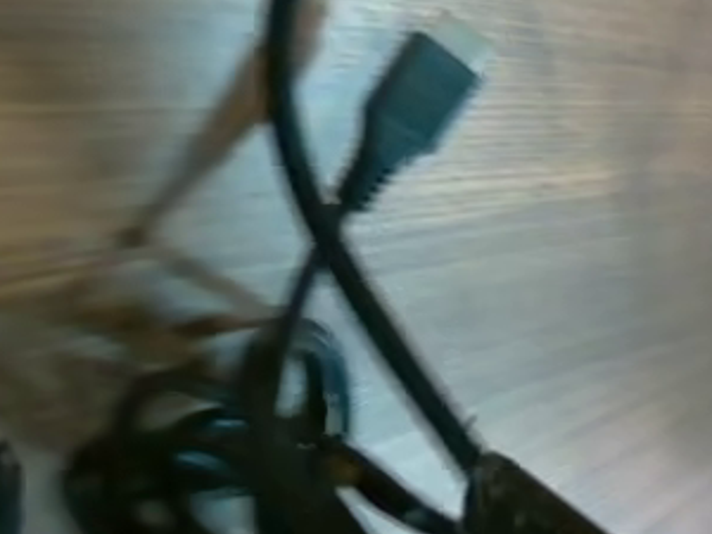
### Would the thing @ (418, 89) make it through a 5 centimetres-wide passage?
yes

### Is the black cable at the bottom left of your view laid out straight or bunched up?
It is bunched up in a tangle of loops.

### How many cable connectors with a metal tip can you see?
Just one.

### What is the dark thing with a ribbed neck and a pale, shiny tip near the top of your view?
It is the connector at the end of a black cable, and it looks like a USB or HDMI type.

